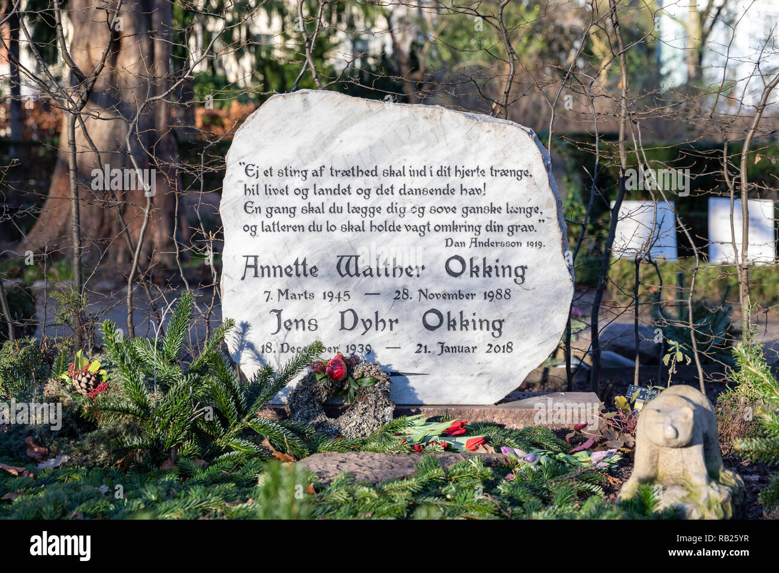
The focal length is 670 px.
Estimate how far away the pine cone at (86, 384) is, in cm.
408.6
